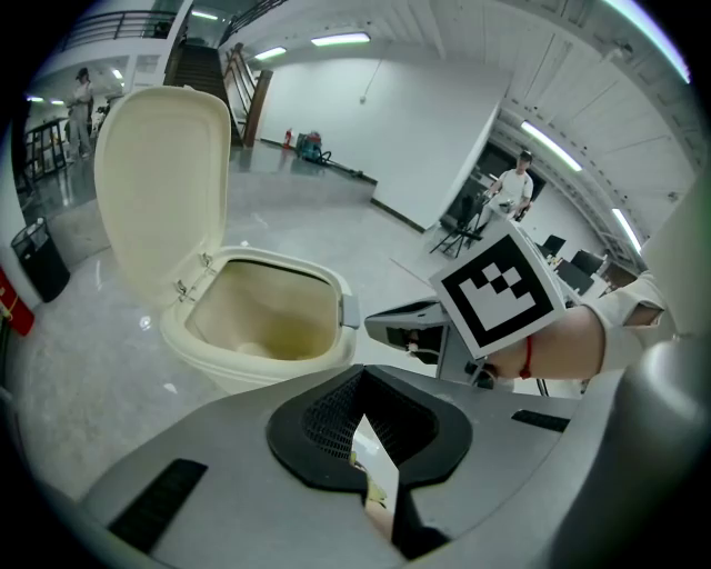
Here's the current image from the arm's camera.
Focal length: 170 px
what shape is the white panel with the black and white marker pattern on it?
it's a square.
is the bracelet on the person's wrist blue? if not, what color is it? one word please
red
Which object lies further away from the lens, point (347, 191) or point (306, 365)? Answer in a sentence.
In terms of distance to the camera, between point (347, 191) and point (306, 365) the larger belongs to point (347, 191).
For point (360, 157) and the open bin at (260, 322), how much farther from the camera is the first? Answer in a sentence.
Point (360, 157) is more remote from the camera than the open bin at (260, 322) by 2.02 meters.
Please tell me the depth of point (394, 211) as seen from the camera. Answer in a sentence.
Judging by eye, point (394, 211) is 2.54 meters from the camera.
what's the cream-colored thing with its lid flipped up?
it's a trash bin with a hinged lid.
